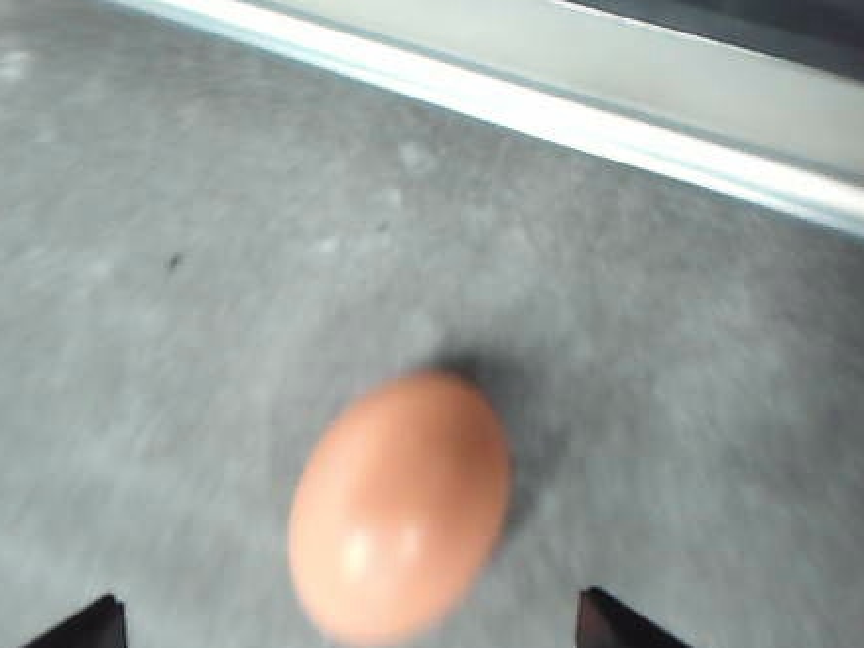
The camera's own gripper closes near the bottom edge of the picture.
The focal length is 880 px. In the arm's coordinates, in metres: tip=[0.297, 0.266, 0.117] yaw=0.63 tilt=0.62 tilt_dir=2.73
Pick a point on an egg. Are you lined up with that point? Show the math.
Egg: at (402, 493)
Where the gripper would land if lowered vertically: (454, 599)
Offset right in the picture ≈ -0.008 m
Offset up in the picture ≈ 0.021 m
Picture right, in the arm's axes = (cos(yaw), sin(yaw)) = (cos(0.63), sin(0.63)) = (0.808, 0.589)
Picture up, in the arm's axes = (-sin(yaw), cos(yaw)) = (-0.589, 0.808)
Move = offset right × picture right + offset up × picture up = -0.008 × (0.808, 0.589) + 0.021 × (-0.589, 0.808) = (-0.019, 0.012) m
Goal = tip + move = (0.297, 0.266) + (-0.019, 0.012) = (0.278, 0.278) m
Distance to move = √((-0.019)² + 0.012²) = 0.022 m
Lined up (within 0.02 m)? 0.022 ≥ 0.02, so no
